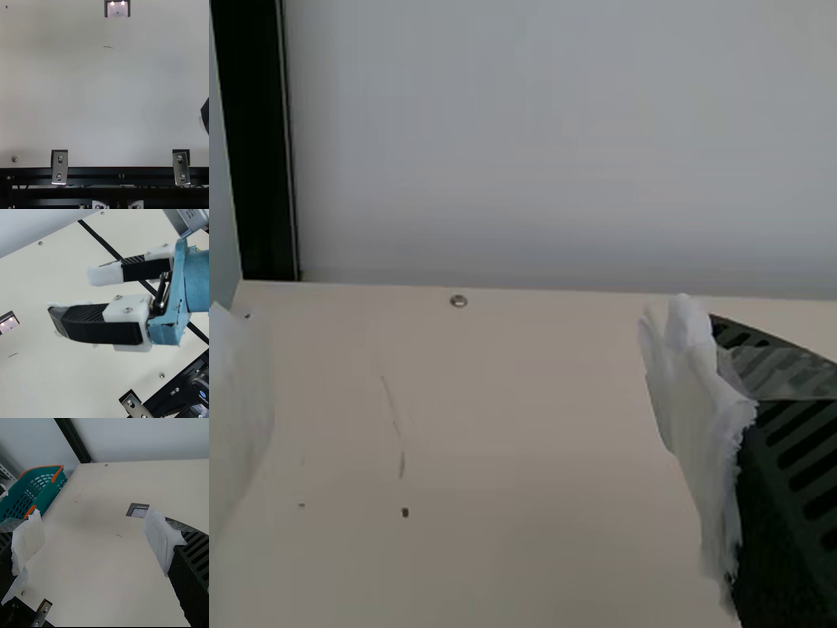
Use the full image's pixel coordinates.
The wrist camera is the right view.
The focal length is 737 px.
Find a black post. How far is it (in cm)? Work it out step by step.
Pixel: (251, 81)
Endpoints: (221, 89), (286, 85)
Size in the image = sqrt((286 - 221)**2 + (89 - 85)**2) = 65 px
Physical size ~ 4.4 cm
Distance = focal length * physical size / size in the image = 737 * 4.4 / 65 = 49.9 cm
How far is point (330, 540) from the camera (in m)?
0.41
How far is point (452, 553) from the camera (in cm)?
41.3
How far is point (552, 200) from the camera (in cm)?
61.1
